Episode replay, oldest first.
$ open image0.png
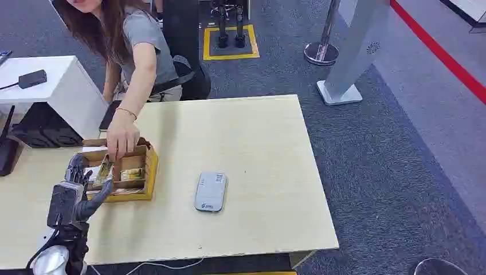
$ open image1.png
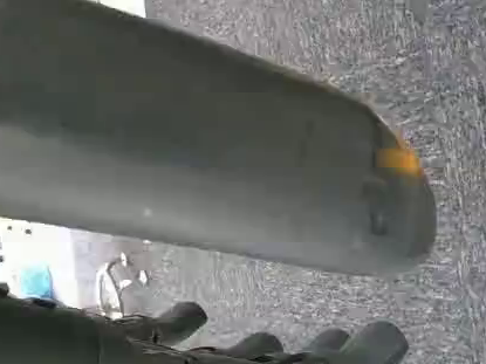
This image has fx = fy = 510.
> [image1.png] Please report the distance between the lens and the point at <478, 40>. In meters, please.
I'd estimate 0.606 m.
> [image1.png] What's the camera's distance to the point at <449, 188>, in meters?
About 0.661 m from the camera.
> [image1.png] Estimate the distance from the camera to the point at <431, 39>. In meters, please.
Estimated at 0.659 m.
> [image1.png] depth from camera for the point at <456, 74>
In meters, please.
Maybe 0.635 m.
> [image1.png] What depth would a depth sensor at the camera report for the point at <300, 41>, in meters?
Estimated at 0.873 m.
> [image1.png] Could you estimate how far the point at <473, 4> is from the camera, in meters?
Looks like 0.606 m.
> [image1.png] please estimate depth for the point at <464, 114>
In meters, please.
Roughly 0.632 m.
